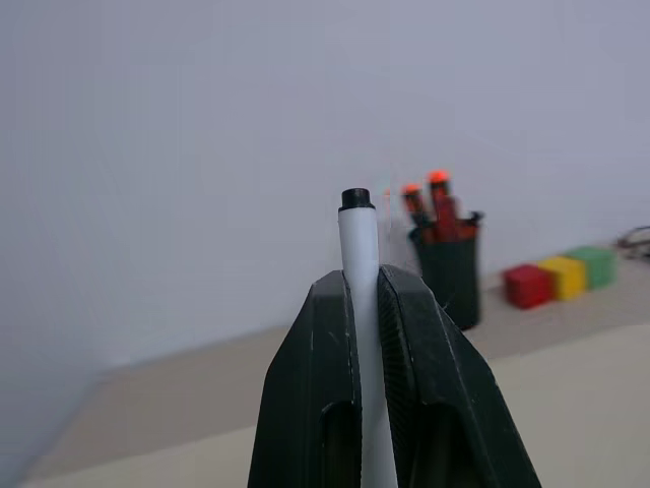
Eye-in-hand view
the point at [452, 215] z distance from camera (inches): 17.5
true distance the point at [406, 185] to the white marker at [358, 264] (inches): 18.6
